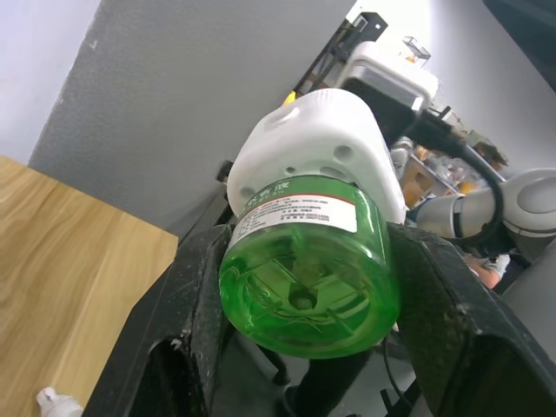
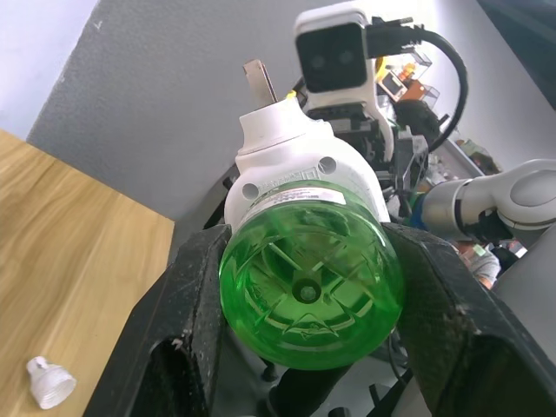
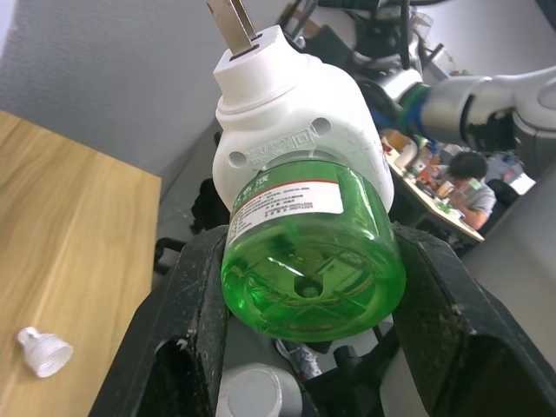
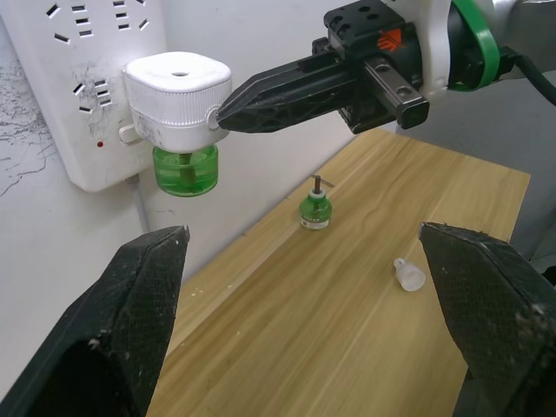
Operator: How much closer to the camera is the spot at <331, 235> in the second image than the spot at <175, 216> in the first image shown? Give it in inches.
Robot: 30.9
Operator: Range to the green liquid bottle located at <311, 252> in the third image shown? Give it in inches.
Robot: 2.8
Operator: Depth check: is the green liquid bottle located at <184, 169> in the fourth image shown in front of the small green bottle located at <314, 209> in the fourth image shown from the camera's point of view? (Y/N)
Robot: Y.
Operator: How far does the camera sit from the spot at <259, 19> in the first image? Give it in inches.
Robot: 26.0
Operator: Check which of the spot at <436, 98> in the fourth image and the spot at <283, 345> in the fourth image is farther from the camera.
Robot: spot at <283, 345> in the fourth image
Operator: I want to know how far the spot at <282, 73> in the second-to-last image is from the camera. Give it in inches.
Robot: 3.5
